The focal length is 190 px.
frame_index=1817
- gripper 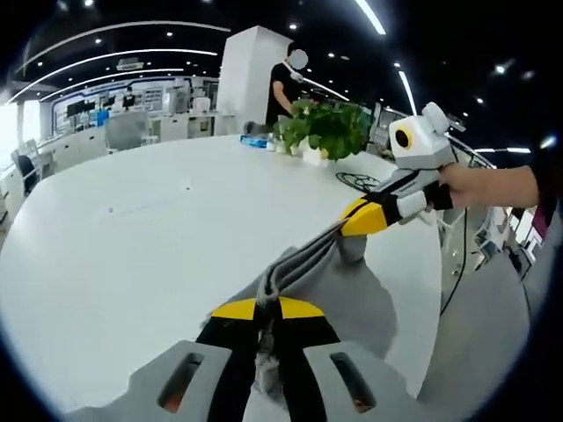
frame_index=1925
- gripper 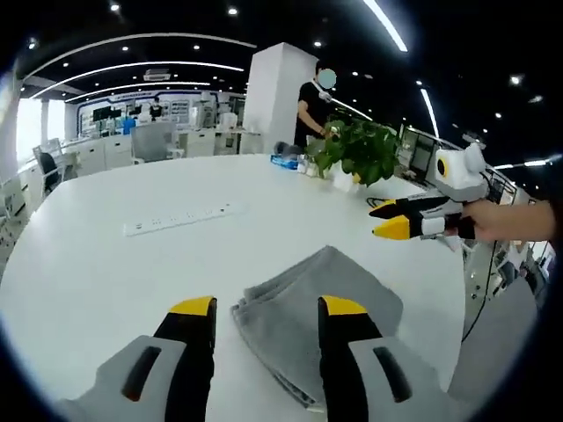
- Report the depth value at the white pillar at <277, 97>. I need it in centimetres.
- 272.8 centimeters
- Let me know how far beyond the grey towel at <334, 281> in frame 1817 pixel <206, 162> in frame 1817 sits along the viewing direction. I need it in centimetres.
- 34.6 centimeters
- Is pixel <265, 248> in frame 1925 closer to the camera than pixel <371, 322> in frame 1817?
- nope
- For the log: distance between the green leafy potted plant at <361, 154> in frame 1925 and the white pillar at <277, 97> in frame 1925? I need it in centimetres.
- 278.8 centimeters
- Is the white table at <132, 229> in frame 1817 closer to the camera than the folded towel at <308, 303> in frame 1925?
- nope
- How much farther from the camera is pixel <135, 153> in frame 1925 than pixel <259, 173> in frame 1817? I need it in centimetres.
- 99.6 centimeters
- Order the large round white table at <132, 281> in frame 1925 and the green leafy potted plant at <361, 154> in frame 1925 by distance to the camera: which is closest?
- the large round white table
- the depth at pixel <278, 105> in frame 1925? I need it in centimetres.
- 279.6 centimeters
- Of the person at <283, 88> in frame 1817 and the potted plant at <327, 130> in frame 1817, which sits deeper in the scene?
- the person
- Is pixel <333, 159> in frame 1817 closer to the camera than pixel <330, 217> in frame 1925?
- nope
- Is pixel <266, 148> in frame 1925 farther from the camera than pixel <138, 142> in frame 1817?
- yep
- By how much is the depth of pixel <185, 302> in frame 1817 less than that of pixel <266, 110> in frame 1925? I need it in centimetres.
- 271.5 centimeters
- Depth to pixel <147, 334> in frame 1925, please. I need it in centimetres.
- 14.7 centimeters
